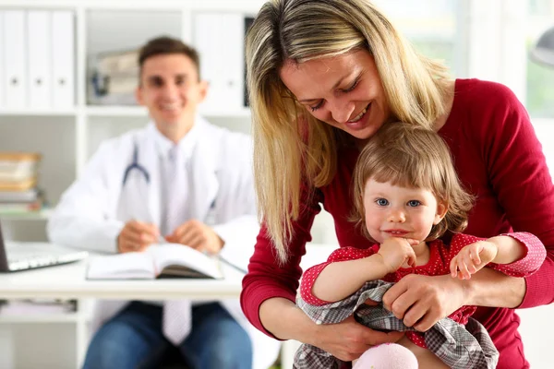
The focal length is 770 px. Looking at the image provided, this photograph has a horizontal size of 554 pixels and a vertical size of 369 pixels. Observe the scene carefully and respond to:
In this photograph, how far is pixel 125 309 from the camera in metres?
2.44

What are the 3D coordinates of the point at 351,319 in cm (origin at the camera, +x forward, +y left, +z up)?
(127, -12, -22)

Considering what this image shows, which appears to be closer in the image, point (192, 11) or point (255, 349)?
point (255, 349)

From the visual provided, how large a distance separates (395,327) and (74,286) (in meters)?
1.06

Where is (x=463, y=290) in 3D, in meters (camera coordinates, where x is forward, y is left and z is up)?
(1.22, -0.30, -0.17)

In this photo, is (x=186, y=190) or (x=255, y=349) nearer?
(x=255, y=349)

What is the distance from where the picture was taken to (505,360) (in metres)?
1.40

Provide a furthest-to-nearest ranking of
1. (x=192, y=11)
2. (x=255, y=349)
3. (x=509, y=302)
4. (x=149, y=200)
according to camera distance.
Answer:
(x=192, y=11)
(x=149, y=200)
(x=255, y=349)
(x=509, y=302)

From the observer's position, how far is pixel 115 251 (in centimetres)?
248

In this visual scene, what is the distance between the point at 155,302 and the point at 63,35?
150 cm

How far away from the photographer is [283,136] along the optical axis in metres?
1.43

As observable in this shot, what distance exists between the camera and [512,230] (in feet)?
4.61

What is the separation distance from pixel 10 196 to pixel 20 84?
0.50 meters

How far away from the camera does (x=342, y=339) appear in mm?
1266

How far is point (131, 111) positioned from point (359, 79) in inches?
91.3

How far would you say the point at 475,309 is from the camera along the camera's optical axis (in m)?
1.34

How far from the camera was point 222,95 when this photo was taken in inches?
136

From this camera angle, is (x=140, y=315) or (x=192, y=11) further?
(x=192, y=11)

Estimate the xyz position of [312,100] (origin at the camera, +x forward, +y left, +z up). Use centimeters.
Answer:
(131, -6, 14)

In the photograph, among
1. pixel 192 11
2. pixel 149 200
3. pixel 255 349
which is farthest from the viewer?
pixel 192 11

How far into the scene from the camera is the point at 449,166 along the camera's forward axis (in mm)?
1284

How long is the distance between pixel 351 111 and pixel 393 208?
178 mm

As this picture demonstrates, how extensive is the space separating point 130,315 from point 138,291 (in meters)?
0.38
